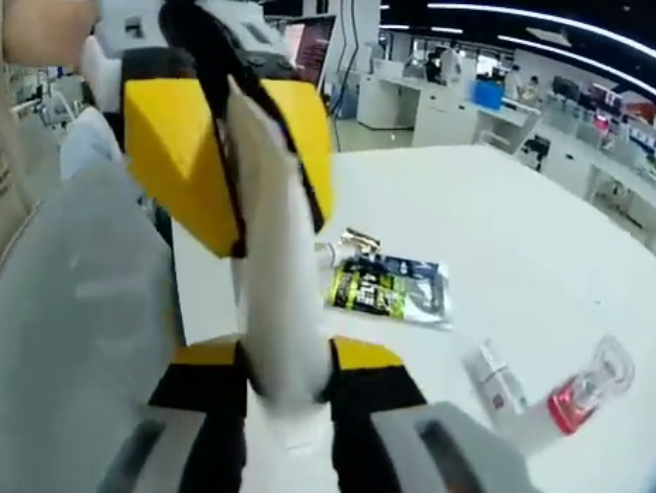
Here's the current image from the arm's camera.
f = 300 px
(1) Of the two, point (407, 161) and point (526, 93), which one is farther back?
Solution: point (526, 93)
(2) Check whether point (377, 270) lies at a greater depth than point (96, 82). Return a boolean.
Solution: true
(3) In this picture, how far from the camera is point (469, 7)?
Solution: 350.0 cm
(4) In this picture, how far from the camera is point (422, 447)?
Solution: 5.5 cm
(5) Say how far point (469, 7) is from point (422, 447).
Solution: 593.2 cm
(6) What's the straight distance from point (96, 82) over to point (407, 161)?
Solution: 80.2 cm
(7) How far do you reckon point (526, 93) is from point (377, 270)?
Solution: 585.3 cm
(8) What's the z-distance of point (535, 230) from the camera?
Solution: 54.7 cm
